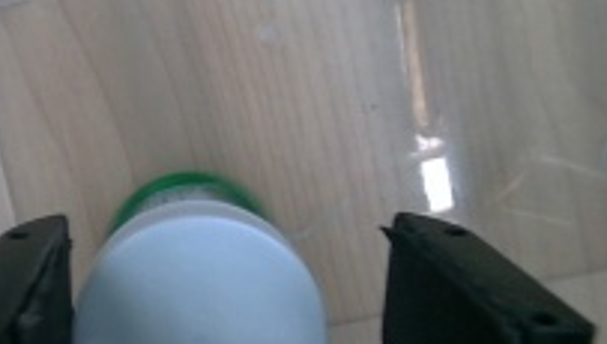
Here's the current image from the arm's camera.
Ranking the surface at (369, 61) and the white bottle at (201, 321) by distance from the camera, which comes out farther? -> The surface at (369, 61).
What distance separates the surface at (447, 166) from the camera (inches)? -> Roughly 6.5 in.
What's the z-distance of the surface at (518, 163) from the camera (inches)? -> Roughly 6.7 in.
